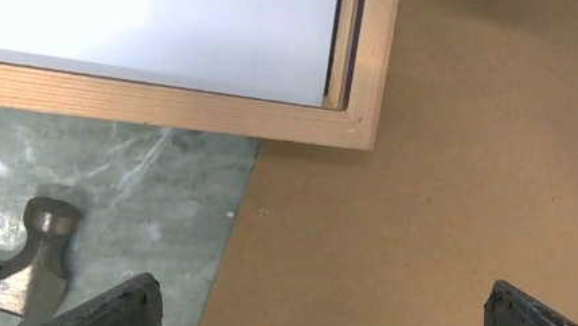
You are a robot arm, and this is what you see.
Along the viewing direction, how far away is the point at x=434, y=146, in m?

0.288 metres.

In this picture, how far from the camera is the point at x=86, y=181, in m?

0.253 metres.

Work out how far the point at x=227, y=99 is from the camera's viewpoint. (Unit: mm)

240 millimetres.

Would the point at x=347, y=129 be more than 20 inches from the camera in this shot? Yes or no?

No.

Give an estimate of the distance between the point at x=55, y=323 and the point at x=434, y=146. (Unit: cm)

21.7 centimetres.

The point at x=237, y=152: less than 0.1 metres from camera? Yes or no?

No.

